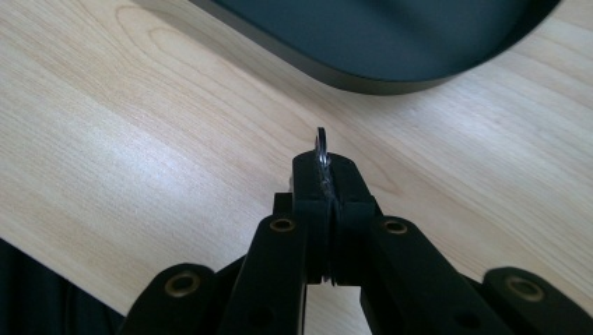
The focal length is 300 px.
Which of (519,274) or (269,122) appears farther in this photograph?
(269,122)

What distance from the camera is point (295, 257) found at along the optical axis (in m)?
0.064

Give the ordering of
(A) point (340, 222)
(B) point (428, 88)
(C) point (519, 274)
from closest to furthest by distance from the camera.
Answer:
(C) point (519, 274) → (A) point (340, 222) → (B) point (428, 88)

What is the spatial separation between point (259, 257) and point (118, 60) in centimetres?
14.9

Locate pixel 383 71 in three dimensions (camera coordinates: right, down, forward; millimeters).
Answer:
(44, -48, 151)

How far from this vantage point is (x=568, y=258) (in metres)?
0.151

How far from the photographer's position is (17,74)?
0.162 metres

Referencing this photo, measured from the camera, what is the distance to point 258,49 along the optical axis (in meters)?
0.155

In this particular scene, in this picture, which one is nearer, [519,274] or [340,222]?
[519,274]

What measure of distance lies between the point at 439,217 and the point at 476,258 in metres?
0.028

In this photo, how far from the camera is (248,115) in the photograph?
157 mm

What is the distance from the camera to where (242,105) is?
0.515ft

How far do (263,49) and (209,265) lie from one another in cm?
11.7

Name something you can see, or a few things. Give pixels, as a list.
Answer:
- thin metal ring [319, 147]

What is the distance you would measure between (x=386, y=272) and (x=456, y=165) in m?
0.112

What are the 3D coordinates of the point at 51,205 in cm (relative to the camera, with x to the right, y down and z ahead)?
(-13.3, 2.1, 16.4)

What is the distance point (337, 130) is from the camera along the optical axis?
15.5cm

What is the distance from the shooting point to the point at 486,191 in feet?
0.499
